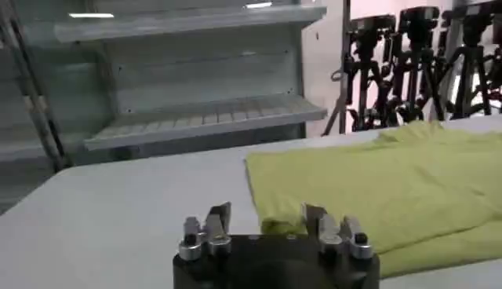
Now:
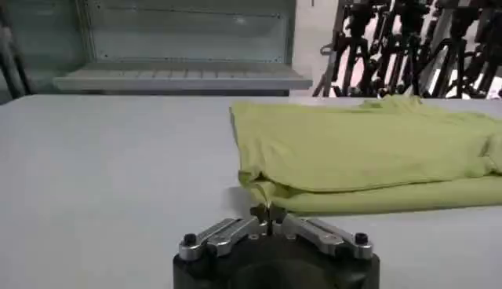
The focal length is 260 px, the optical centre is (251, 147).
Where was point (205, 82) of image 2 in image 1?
[222, 126]
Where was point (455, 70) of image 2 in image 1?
[476, 75]
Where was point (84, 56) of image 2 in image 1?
[110, 114]
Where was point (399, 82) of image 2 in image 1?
[418, 96]
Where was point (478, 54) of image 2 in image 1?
[498, 57]
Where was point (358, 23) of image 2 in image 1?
[365, 47]
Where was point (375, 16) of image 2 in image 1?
[381, 39]
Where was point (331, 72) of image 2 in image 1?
[345, 96]
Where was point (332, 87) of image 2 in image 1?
[349, 111]
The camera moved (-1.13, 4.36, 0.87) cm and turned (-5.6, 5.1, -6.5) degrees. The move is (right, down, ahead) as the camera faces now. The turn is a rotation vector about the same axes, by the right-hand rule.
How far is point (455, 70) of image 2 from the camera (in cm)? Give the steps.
In image 1: (476, 75)
Lens distortion: small
With the camera's turn undone = (476, 75) rotated by (5.6, -5.1, 6.5) degrees = (451, 77)
Disparity in y = 77 - 70 = 7 px, too small to triangulate
Depth by eye ≈ 132.1 cm
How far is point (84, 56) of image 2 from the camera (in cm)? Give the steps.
In image 1: (110, 114)
Lens distortion: small
With the camera's turn undone = (110, 114) rotated by (5.6, -5.1, 6.5) degrees = (82, 67)
Disparity in y = 67 - 56 = 11 px
Pixels from centre = 67 - 147 = -80 px
Depth = (focal length × move down - pixels from centre × move ahead) / disparity = (260 × 4.36 - (-80) × 0.87) / 11 = (1133.6 - (-69.6)) / 11 = 1203.2 / 11 = 109.4 cm
